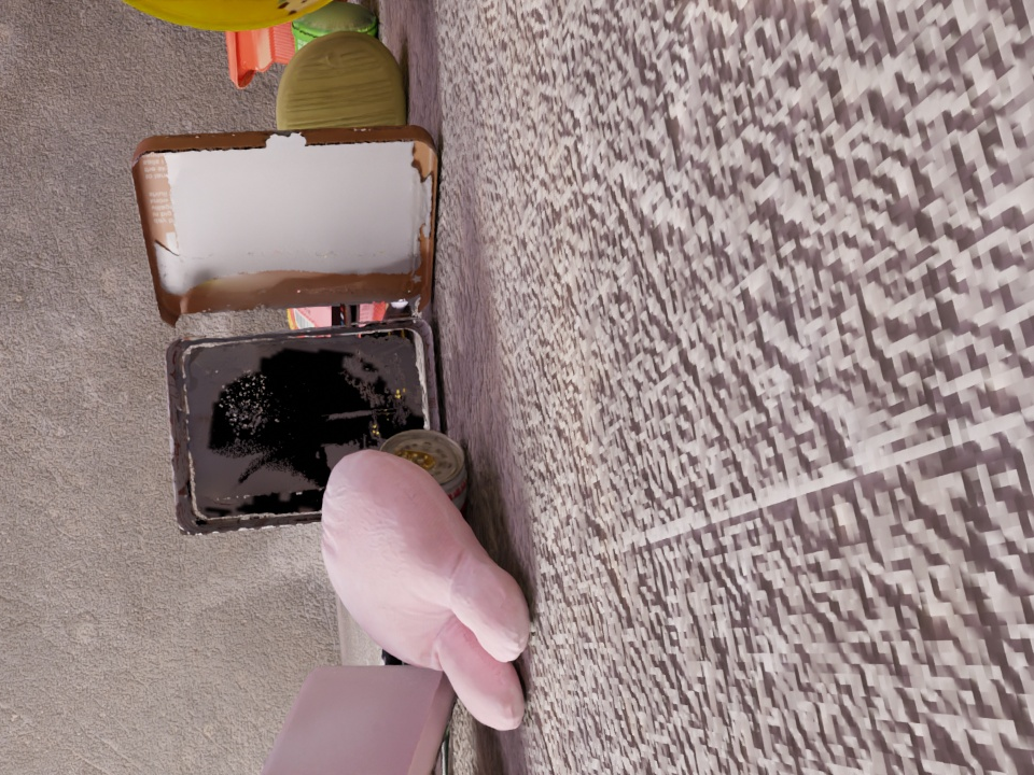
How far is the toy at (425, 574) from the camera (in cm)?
50.2
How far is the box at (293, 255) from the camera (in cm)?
63.6
